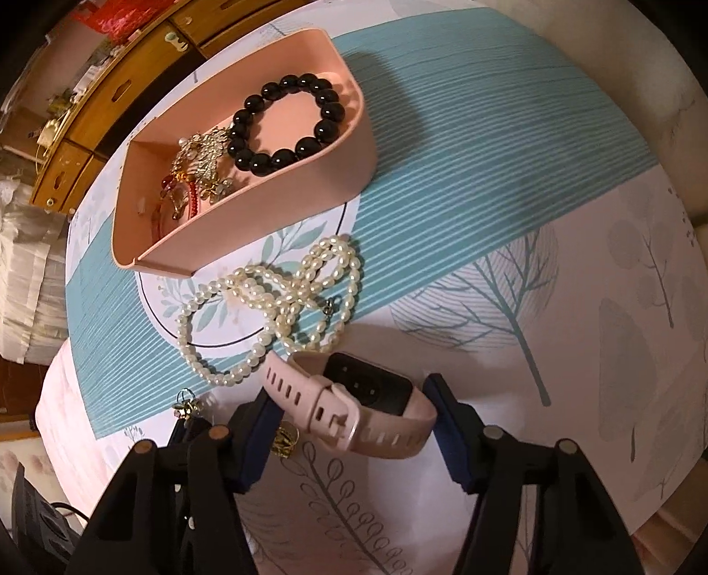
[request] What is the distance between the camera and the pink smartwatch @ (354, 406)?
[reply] about 78 mm
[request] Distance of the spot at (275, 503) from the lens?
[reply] about 130 mm
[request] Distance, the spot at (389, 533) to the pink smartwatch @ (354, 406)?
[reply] about 114 mm
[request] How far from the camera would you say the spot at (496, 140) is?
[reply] about 129 mm
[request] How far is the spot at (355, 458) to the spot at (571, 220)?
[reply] about 176 mm
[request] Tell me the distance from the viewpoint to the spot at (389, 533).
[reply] about 111 mm
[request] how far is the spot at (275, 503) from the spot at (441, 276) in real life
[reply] about 169 mm
